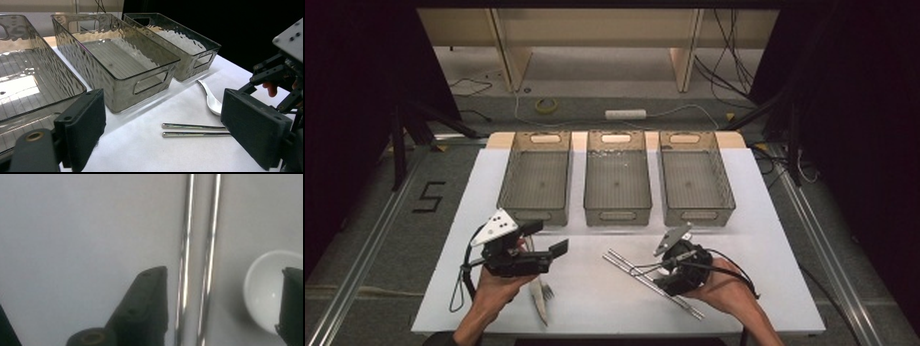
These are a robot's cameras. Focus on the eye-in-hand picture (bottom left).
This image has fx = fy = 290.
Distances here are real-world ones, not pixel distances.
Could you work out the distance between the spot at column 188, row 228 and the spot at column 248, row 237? 3.5 centimetres
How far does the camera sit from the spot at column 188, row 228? 16.1 centimetres
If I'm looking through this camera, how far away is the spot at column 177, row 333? 15.2 centimetres
